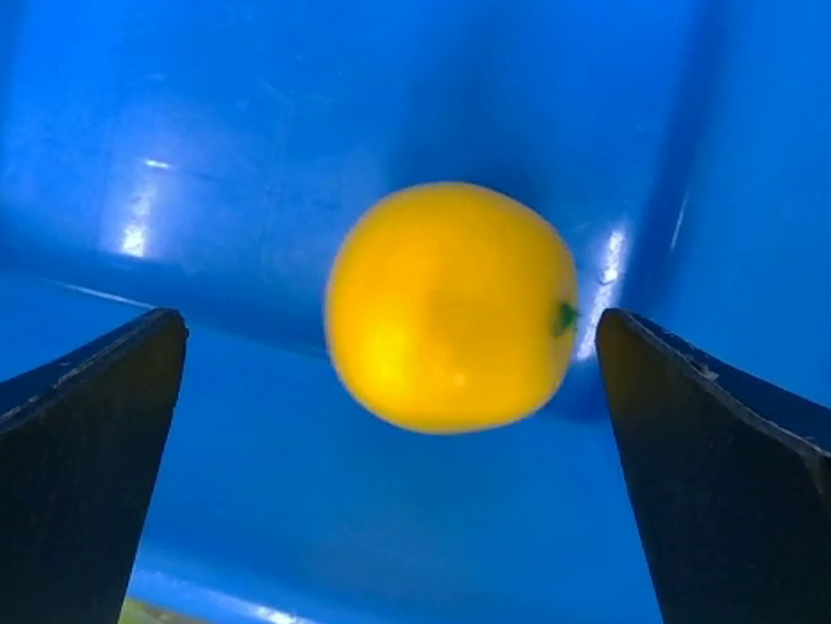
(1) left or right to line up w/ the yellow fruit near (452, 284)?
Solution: right
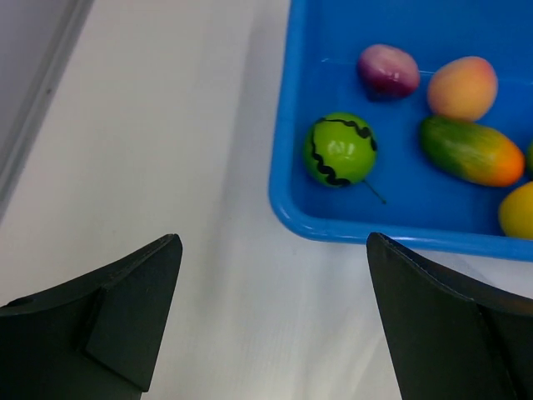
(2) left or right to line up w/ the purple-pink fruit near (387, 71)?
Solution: right
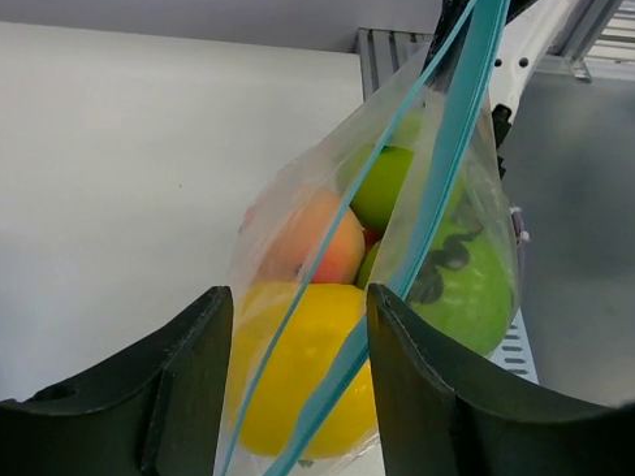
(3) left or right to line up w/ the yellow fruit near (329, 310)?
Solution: right
